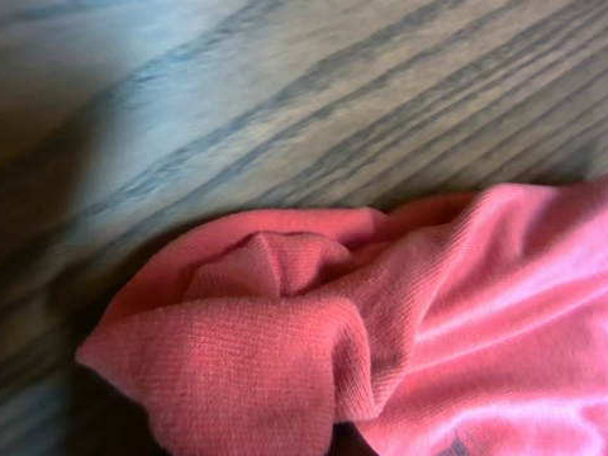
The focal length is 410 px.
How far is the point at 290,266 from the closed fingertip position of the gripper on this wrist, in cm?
2.6

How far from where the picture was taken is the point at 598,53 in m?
0.159

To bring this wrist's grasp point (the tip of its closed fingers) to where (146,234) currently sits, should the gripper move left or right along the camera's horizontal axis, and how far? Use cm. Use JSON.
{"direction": "left", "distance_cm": 2.5}

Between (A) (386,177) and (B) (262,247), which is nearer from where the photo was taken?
(B) (262,247)

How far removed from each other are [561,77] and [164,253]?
0.148m

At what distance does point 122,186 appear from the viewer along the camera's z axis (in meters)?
0.082

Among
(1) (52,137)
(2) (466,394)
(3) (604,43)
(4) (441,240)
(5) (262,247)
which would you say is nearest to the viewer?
(1) (52,137)

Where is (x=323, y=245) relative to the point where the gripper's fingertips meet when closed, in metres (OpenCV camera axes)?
(0.014, -0.030, 0.008)

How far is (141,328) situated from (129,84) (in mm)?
47

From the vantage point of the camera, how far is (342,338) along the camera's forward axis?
8.5 cm

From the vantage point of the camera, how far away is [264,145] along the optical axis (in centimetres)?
9.7

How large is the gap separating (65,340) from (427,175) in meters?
0.107

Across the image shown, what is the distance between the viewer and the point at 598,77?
164mm

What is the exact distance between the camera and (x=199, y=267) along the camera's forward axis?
3.47 inches

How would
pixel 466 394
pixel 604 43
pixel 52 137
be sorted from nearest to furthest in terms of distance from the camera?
pixel 52 137 < pixel 466 394 < pixel 604 43

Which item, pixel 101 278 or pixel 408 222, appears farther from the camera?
pixel 408 222

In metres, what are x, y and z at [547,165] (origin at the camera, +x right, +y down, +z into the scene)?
(0.091, -0.024, 0.162)

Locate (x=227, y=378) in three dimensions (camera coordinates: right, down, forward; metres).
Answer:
(-0.013, 0.025, 0.068)

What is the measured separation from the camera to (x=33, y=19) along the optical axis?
0.066 metres

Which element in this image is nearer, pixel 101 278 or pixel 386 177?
pixel 101 278

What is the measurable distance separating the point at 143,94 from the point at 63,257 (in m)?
0.037

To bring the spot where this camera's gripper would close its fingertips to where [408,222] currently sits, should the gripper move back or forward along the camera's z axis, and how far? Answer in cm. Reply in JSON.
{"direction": "forward", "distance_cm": 2.9}

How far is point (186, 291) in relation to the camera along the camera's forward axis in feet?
0.281

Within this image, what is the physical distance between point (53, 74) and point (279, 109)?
47 millimetres

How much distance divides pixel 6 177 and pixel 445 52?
113mm

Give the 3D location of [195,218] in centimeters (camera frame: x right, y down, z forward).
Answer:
(-2.5, -0.2, 9.2)

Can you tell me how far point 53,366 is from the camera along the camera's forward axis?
3.30 inches
